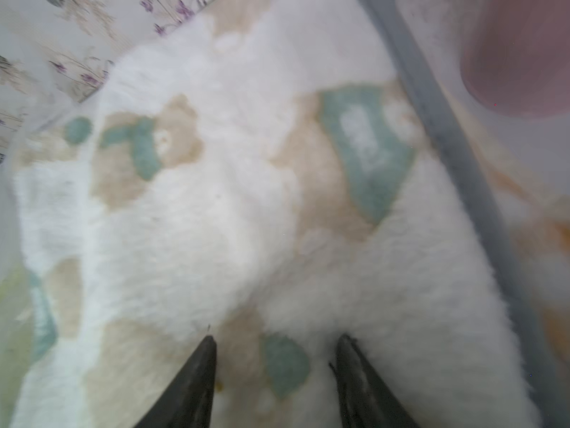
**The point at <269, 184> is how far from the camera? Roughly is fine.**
The point at <269, 184> is at a depth of 0.10 metres.

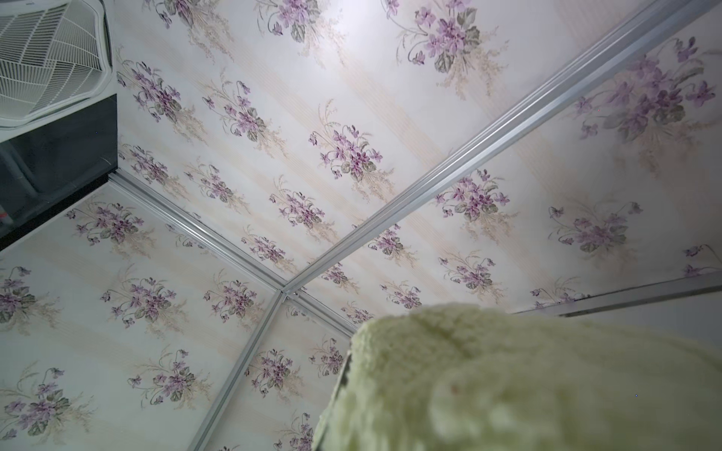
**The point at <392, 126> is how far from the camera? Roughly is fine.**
The point at <392, 126> is at a depth of 0.42 metres.

